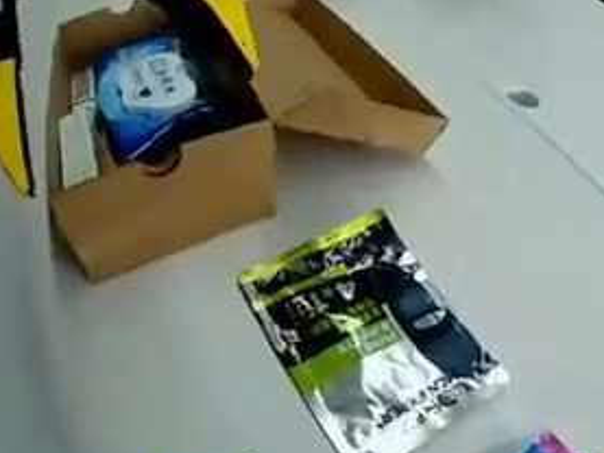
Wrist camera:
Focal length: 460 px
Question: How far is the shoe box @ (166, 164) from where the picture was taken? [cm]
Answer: The camera is 28.4 cm from the shoe box @ (166, 164).

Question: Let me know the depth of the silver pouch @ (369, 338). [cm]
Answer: Somewhere near 28.8 cm.

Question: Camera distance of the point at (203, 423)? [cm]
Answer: It's 25.9 cm away.

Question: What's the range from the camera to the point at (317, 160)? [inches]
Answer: It's roughly 15.9 in from the lens.

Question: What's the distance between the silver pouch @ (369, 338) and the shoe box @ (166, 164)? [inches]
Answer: Somewhere around 6.7 in.

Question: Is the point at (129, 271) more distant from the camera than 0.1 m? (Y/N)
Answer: Y.

